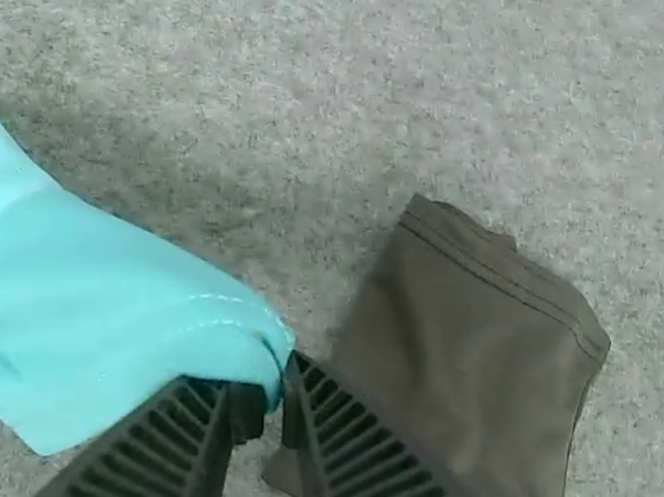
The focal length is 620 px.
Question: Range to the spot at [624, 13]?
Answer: 451mm

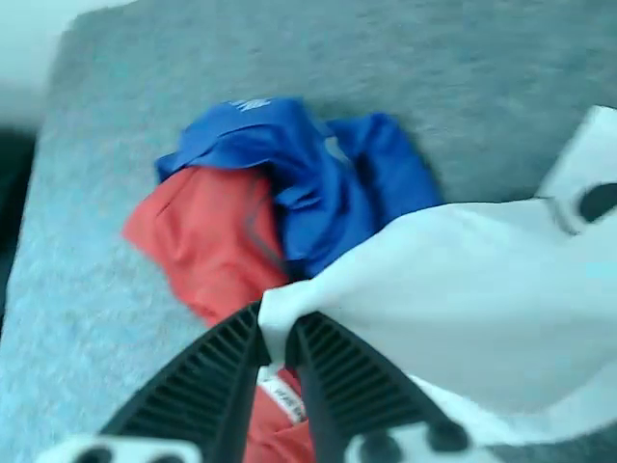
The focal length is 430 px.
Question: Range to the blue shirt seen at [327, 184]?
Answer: 260mm

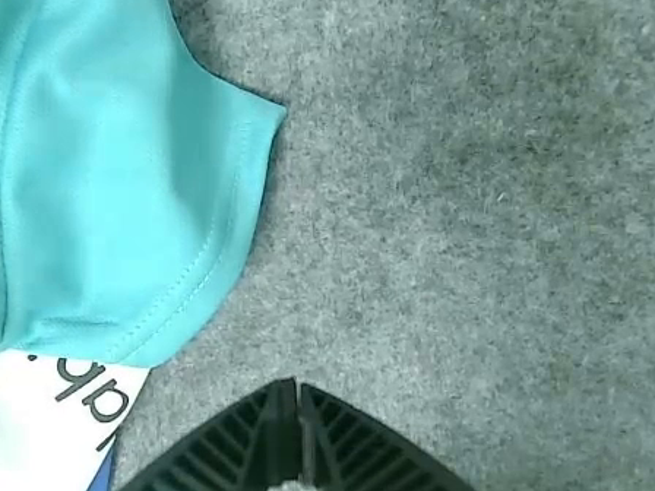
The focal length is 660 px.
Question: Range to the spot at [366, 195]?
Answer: 233mm

